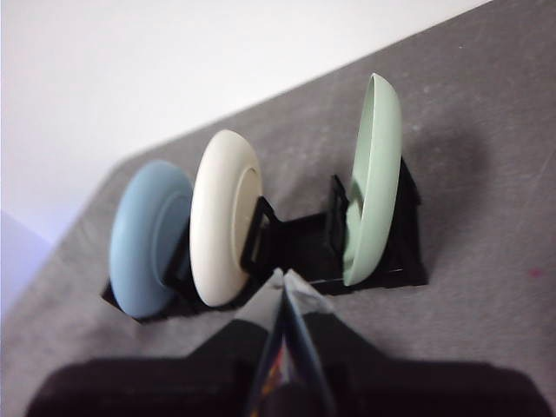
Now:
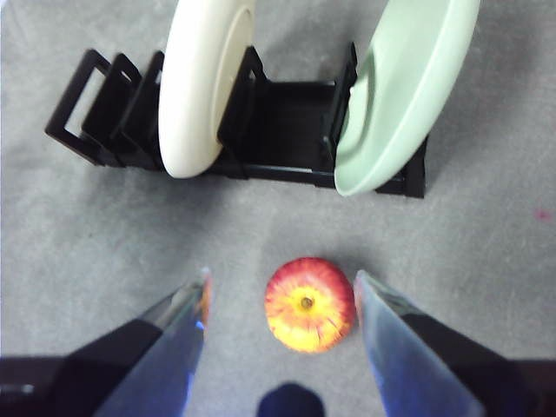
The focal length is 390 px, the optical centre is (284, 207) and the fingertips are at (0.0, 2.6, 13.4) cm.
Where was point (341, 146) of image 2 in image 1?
[347, 255]
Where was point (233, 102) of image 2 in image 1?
[251, 237]
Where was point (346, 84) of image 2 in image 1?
[337, 206]
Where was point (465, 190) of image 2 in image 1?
[461, 269]
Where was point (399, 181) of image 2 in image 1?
[398, 271]
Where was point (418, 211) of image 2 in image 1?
[425, 296]
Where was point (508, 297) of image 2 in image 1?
[529, 354]
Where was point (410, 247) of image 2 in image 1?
[426, 329]
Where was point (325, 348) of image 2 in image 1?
out of view
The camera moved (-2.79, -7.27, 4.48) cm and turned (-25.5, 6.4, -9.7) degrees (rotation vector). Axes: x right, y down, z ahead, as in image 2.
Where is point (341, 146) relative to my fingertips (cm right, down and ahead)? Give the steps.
Same point in image 1: (347, 255)
Lens distortion: small
Without the rotation = (347, 255) rotated by (25.5, -6.4, 9.7) degrees = (310, 85)
Disparity in y = 85 - 146 = -61 px
Pixels from centre = 85 - 207 = -122 px
Depth = (focal length * move down - pixels from centre * move ahead) / disparity = (390 * (-7.27) - (-122) * 4.48) / (-61) = (-2835.3 - (-546.56)) / (-61) = -2288.74 / (-61) = 37.5 cm
Right of the camera = (x - centre x) * depth / focal length = (341 - 284) * 37.5 / 390 = 5.5 cm
Down from the camera = (y - centre y) * depth / focal length = (146 - 207) * 37.5 / 390 = -5.9 cm
From the fingertips = (right, down, depth) - fingertips = (5.5, -5.9, 37.5) - (0.0, 2.6, 13.4) = (5.5, -8.5, 24.1) cm
Between the fingers? no
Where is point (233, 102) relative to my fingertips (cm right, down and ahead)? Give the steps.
Same point in image 1: (251, 237)
Lens distortion: small
Without the rotation = (251, 237) rotated by (25.5, -6.4, 9.7) degrees = (213, 45)
Disparity in y = 45 - 102 = -57 px
Pixels from centre = 45 - 207 = -162 px
Depth = (focal length * move down - pixels from centre * move ahead) / disparity = (390 * (-7.27) - (-162) * 4.48) / (-57) = (-2835.3 - (-725.76)) / (-57) = -2109.54 / (-57) = 37.0 cm
Right of the camera = (x - centre x) * depth / focal length = (233 - 284) * 37.0 / 390 = -4.8 cm
Down from the camera = (y - centre y) * depth / focal length = (102 - 207) * 37.0 / 390 = -10.0 cm
From the fingertips = (right, down, depth) - fingertips = (-4.8, -10.0, 37.0) - (0.0, 2.6, 13.4) = (-4.8, -12.6, 23.6) cm
Between the fingers? no
